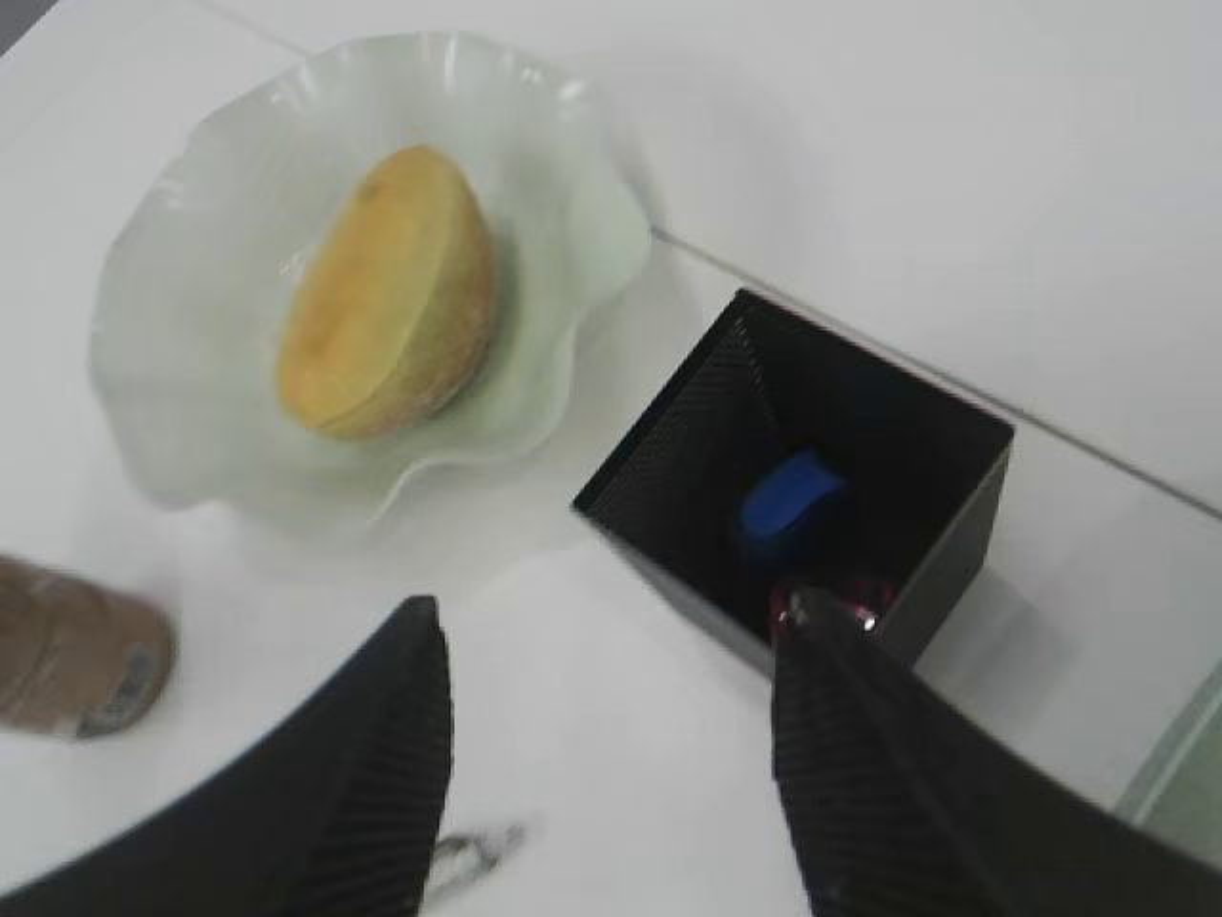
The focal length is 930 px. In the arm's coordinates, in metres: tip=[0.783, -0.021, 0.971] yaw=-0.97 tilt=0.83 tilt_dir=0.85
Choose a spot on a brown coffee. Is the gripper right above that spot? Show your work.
Brown coffee: pixel (75, 658)
Going straight down, the gripper lands at: (754, 713)
Offset right in the picture ≈ -0.219 m
Offset up in the picture ≈ 0.023 m
Picture right, in the arm's axes = (cos(yaw), sin(yaw)) = (cos(-0.97), sin(-0.97)) = (0.565, -0.825)
Picture up, in the arm's axes = (-sin(yaw), cos(yaw)) = (0.825, 0.565)
Move = offset right × picture right + offset up × picture up = -0.219 × (0.565, -0.825) + 0.023 × (0.825, 0.565) = (-0.105, 0.194) m
New position = tip + move = (0.783, -0.021) + (-0.105, 0.194) = (0.678, 0.173) m
Length of the move = √((-0.105)² + 0.194²) = 0.221 m
Lined up (within 0.02 m)? 0.221 ≥ 0.02, so no
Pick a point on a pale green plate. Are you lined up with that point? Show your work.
Pale green plate: pixel (209, 413)
Going straight down, the gripper lands at: (754, 713)
Offset right in the picture ≈ -0.203 m
Offset up in the picture ≈ 0.119 m
Picture right, in the arm's axes = (cos(yaw), sin(yaw)) = (cos(-0.97), sin(-0.97)) = (0.565, -0.825)
Picture up, in the arm's axes = (-sin(yaw), cos(yaw)) = (0.825, 0.565)
Move = offset right × picture right + offset up × picture up = -0.203 × (0.565, -0.825) + 0.119 × (0.825, 0.565) = (-0.017, 0.235) m
New position = tip + move = (0.783, -0.021) + (-0.017, 0.235) = (0.766, 0.214) m
Length of the move = √((-0.017)² + 0.235²) = 0.236 m
Lined up (within 0.02 m)? 0.236 ≥ 0.02, so no
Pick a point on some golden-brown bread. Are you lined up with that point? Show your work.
Golden-brown bread: pixel (392, 295)
Going straight down, the gripper lands at: (754, 713)
Offset right in the picture ≈ -0.110 m
Offset up in the picture ≈ 0.140 m
Picture right, in the arm's axes = (cos(yaw), sin(yaw)) = (cos(-0.97), sin(-0.97)) = (0.565, -0.825)
Picture up, in the arm's axes = (-sin(yaw), cos(yaw)) = (0.825, 0.565)
Move = offset right × picture right + offset up × picture up = -0.110 × (0.565, -0.825) + 0.140 × (0.825, 0.565) = (0.053, 0.170) m
New position = tip + move = (0.783, -0.021) + (0.053, 0.170) = (0.836, 0.149) m
Length of the move = √(0.053² + 0.170²) = 0.178 m
Lined up (within 0.02 m)? 0.178 ≥ 0.02, so no
